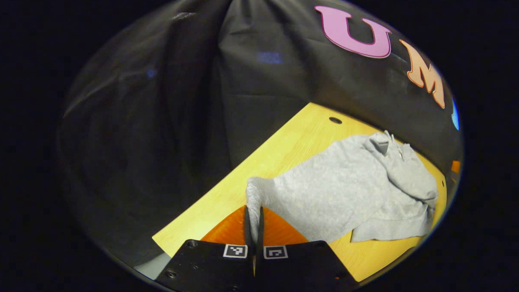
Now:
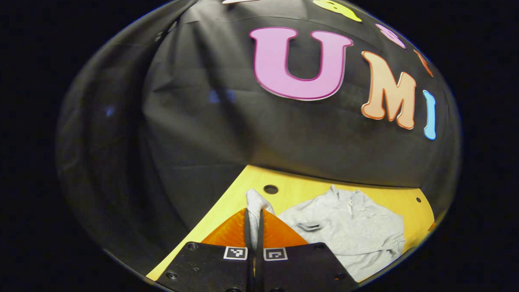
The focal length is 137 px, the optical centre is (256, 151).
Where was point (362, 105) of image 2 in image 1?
[407, 71]
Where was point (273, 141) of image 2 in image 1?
[339, 82]
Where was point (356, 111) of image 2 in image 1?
[403, 74]
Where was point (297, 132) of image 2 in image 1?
[358, 79]
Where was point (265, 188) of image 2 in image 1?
[330, 118]
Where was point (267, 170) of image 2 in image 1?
[328, 108]
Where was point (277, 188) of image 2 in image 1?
[340, 121]
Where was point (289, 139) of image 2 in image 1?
[351, 83]
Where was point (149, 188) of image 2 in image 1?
[210, 116]
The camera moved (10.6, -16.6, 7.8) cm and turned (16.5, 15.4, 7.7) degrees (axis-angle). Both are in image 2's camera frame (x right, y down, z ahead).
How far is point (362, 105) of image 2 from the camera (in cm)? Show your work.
In image 1: (407, 71)
Lens distortion: too large to triangulate
Depth ≈ 34.1 cm
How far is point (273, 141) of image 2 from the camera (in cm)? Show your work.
In image 1: (339, 82)
Lens distortion: too large to triangulate
Depth ≈ 49.1 cm
